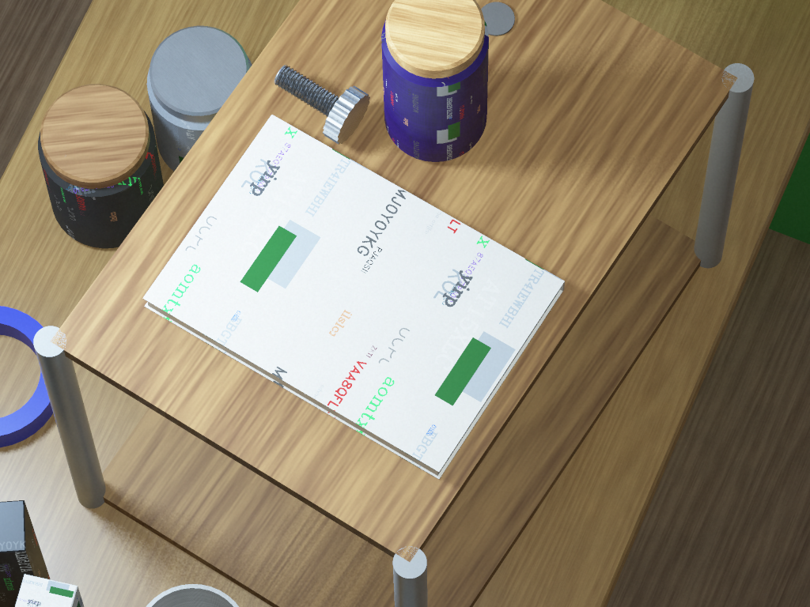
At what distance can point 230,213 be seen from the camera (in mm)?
2407

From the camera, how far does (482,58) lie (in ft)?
7.64

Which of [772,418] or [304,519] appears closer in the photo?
[304,519]

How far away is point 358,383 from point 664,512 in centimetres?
98.4

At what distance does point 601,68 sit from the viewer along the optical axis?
2.46 meters

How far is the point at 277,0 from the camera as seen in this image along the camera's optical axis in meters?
2.83

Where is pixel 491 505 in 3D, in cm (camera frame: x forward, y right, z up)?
(265.8, 6.3, -14.6)

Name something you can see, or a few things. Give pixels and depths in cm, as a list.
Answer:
- jar (99, 163): 264.1 cm

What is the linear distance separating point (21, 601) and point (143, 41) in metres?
0.54

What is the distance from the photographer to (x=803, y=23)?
281.2 centimetres

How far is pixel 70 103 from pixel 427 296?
0.40 meters

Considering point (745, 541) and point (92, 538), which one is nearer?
point (92, 538)

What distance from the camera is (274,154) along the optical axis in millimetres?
2423

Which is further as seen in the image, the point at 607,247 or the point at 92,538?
the point at 92,538

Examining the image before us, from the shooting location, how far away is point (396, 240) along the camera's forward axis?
2.40 meters

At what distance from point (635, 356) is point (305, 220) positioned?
388 mm

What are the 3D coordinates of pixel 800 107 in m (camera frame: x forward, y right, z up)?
(2.786, 0.299, 0.149)

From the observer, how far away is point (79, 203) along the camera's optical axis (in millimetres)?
2669
